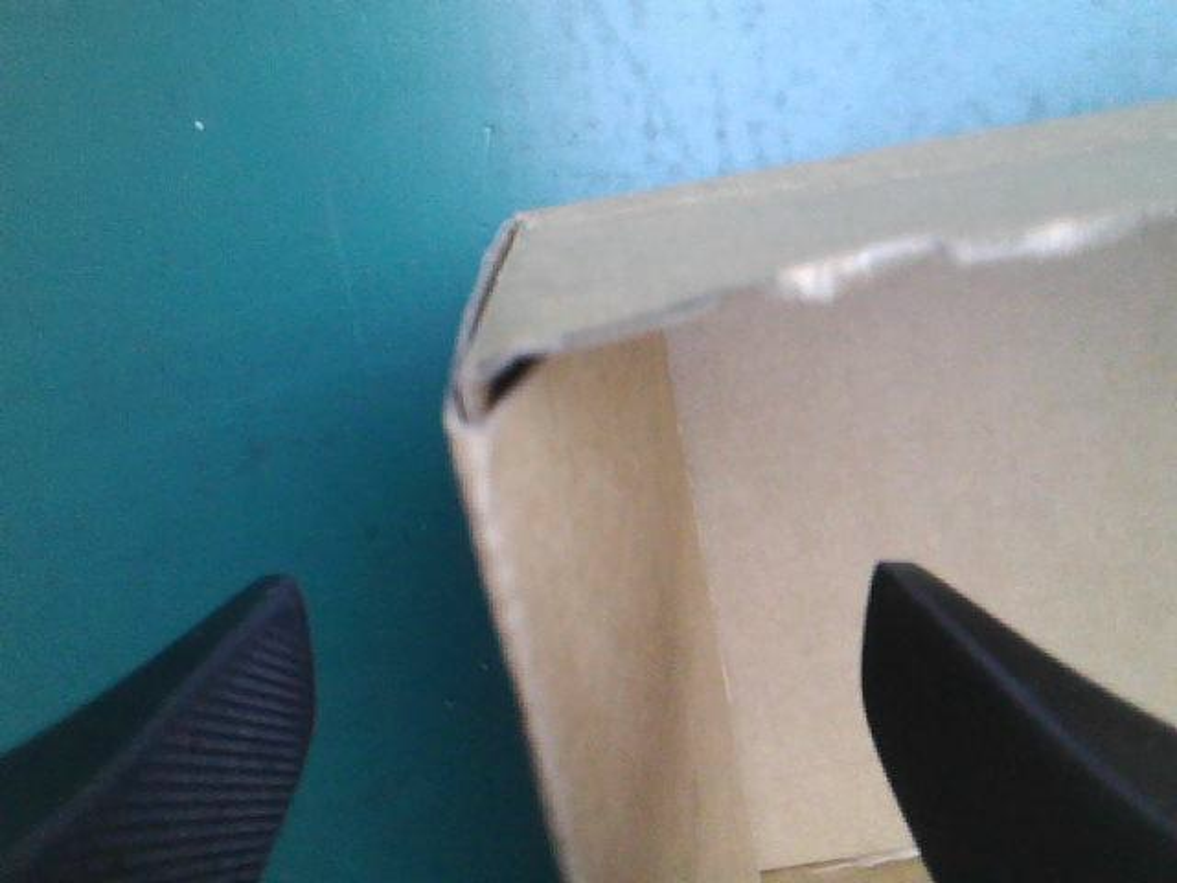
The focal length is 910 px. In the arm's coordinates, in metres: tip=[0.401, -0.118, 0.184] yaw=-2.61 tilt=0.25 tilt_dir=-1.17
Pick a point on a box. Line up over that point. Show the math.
Box: pixel (738, 390)
Spot straight below the gripper: (572, 474)
Gap right in the image ~ 0.041 m
Gap up in the image ~ 0.020 m
Image right, in the arm's axes = (cos(yaw), sin(yaw)) = (cos(-2.61), sin(-2.61)) = (-0.862, -0.507)
Image up, in the arm's axes = (-sin(yaw), cos(yaw)) = (0.507, -0.862)
Move = gap right * image right + gap up * image up = 0.041 * (-0.862, -0.507) + 0.020 * (0.507, -0.862) = (-0.025, -0.038) m
Target = tip + move = (0.401, -0.118) + (-0.025, -0.038) = (0.376, -0.156) m
Distance to move = sqrt((-0.025)**2 + (-0.038)**2) = 0.045 m
Already lined up (within 0.02 m)? 0.045 >= 0.02, so no
